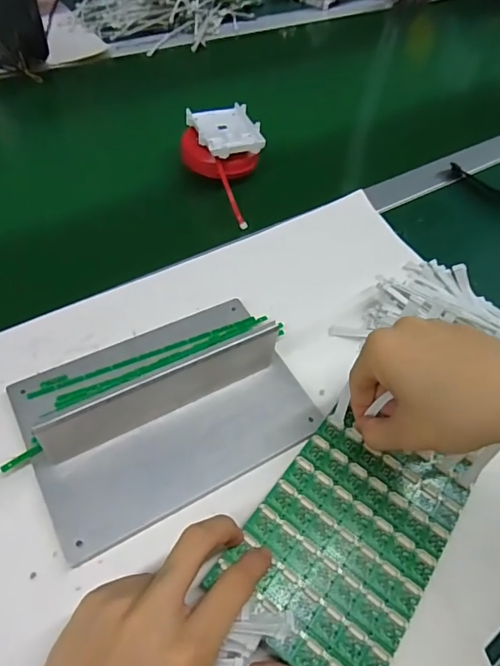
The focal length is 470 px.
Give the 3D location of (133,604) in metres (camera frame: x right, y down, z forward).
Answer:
(-0.057, 0.132, 0.227)

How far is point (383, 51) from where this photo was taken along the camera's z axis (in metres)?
1.082

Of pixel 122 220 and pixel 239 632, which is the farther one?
pixel 122 220

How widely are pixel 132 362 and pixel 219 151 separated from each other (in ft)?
0.822

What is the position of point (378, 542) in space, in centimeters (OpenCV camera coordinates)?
(8.4, 13.8, 30.8)

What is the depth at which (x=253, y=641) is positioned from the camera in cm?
23.0

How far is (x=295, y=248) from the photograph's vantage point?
1.554 ft

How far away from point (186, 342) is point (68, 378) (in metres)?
0.094

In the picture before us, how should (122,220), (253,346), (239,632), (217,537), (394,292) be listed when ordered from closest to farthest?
(239,632) → (217,537) → (253,346) → (394,292) → (122,220)

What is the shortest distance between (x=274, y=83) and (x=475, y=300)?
2.661ft

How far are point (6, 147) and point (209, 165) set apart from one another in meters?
0.538

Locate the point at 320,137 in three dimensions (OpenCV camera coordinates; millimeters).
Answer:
(177, -494, 1184)

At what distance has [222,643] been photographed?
23.0 cm

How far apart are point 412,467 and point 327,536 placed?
0.085 meters

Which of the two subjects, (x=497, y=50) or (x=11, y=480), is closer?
(x=11, y=480)

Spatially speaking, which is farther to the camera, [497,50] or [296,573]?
[497,50]

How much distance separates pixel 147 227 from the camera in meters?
1.101

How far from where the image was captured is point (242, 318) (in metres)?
0.411

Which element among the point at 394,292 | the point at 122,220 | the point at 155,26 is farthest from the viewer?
the point at 122,220

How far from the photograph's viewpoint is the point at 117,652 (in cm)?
21.4

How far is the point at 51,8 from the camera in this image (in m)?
0.785

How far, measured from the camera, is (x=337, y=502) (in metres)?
0.320

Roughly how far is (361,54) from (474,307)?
0.888m
